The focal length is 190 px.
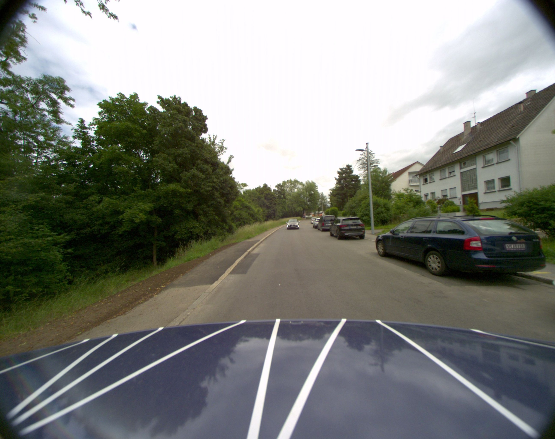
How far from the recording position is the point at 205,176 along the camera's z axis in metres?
13.5

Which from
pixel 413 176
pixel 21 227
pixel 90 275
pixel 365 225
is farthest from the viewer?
pixel 413 176

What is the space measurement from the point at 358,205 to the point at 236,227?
17.4m

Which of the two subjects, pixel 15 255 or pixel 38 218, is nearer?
pixel 15 255

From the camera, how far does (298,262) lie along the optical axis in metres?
9.23

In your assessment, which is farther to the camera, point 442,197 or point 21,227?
point 442,197

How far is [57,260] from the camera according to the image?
8536 mm

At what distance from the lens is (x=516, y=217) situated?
7.91m

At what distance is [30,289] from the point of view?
7760mm

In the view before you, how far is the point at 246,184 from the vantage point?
32.5m

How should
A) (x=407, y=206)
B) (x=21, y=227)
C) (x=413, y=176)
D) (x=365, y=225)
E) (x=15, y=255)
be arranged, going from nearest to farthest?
(x=15, y=255)
(x=21, y=227)
(x=365, y=225)
(x=407, y=206)
(x=413, y=176)

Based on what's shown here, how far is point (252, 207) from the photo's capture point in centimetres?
3330

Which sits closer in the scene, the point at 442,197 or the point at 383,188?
the point at 442,197

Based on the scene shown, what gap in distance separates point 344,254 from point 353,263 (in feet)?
6.82

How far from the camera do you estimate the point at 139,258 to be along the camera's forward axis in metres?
16.1

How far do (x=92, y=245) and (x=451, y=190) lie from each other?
125ft

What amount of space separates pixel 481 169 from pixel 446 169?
4.43 m

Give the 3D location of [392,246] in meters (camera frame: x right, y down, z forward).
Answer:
(3.86, 0.85, 6.62)

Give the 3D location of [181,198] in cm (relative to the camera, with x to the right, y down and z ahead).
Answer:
(-664, -160, 1333)

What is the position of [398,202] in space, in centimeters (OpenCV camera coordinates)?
(1817, -294, 2946)

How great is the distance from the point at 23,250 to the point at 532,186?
34.3 metres

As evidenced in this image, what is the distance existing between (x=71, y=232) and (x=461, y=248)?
20659mm

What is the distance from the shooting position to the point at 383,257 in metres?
7.09
